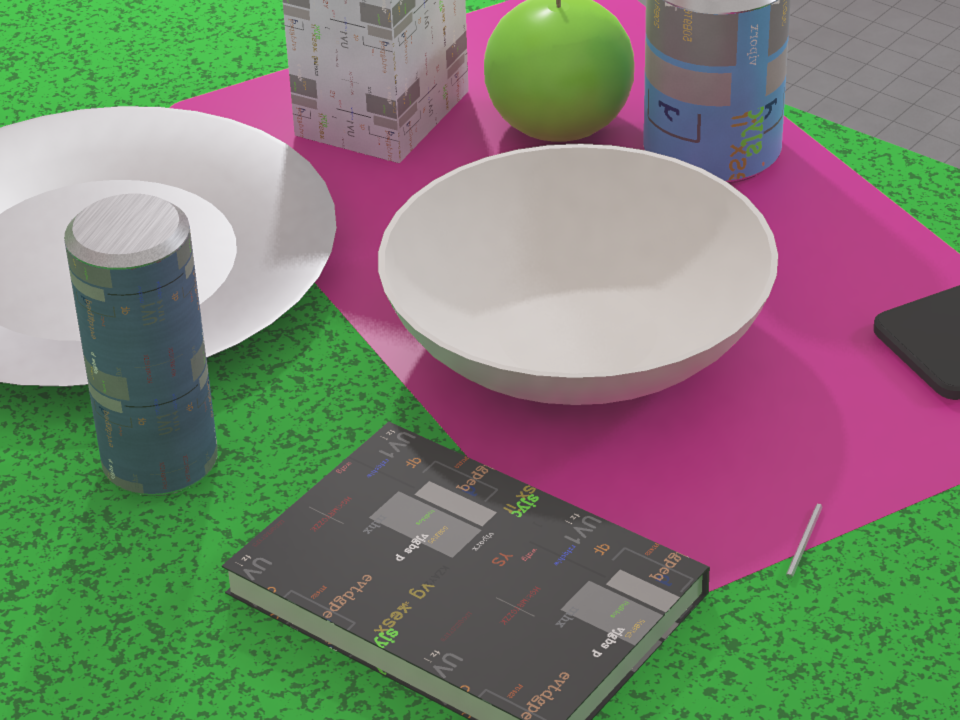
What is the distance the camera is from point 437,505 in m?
1.04

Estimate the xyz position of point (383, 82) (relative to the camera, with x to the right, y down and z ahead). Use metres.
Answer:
(-0.051, -0.146, 1.251)

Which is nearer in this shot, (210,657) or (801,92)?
(210,657)

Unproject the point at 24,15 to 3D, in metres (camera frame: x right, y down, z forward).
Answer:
(-0.271, -0.205, 1.417)

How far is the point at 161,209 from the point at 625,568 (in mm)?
249

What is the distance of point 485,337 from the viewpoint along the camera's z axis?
1.15 m

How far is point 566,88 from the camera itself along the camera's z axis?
1244 mm

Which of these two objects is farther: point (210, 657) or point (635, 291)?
point (635, 291)

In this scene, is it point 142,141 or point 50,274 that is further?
point 142,141

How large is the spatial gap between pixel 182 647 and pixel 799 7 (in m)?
1.98

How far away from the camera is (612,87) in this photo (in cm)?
125.4

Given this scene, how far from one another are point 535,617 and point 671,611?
0.06 meters

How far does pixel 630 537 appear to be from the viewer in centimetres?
101.7

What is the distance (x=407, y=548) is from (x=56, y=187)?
1.174 feet

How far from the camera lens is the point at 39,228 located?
1234 mm

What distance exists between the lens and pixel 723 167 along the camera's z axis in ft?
4.08

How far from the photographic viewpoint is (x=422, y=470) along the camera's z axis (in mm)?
1056
